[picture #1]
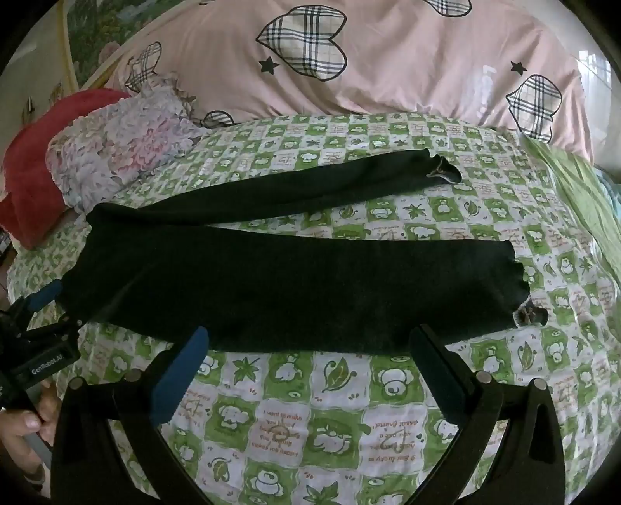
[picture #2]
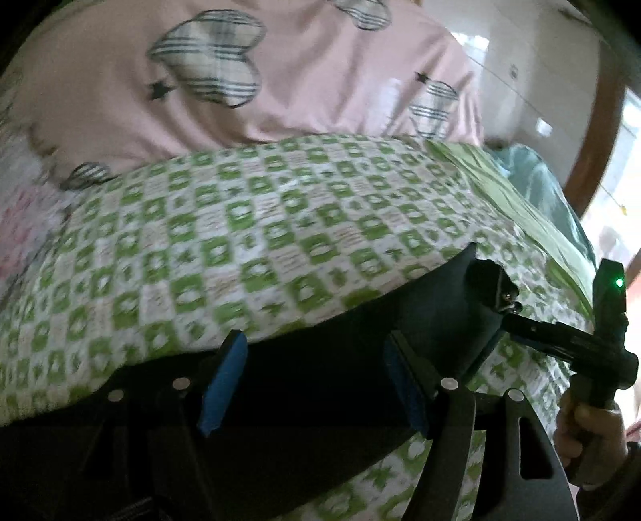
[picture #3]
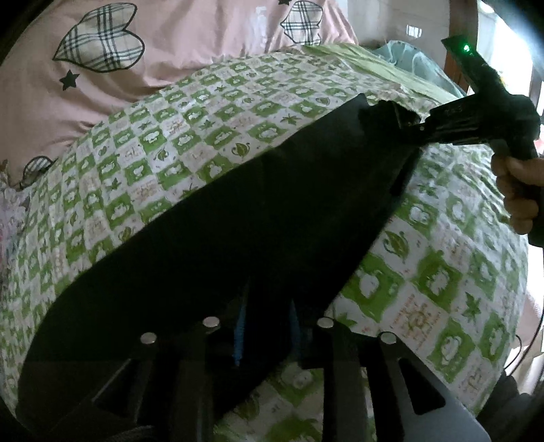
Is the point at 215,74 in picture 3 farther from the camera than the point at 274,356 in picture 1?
yes
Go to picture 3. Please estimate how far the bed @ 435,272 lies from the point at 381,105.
215 mm
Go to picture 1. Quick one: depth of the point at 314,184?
322 mm
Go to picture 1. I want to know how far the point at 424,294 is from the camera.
182 mm
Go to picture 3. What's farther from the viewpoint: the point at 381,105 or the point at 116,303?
the point at 381,105
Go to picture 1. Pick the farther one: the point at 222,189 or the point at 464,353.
the point at 222,189
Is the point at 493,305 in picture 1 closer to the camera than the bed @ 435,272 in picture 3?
no
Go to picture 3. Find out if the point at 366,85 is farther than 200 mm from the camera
yes
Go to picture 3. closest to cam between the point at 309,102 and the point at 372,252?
the point at 372,252
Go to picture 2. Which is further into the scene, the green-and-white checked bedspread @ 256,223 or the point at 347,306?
the green-and-white checked bedspread @ 256,223
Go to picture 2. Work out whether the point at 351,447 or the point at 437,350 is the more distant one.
the point at 437,350
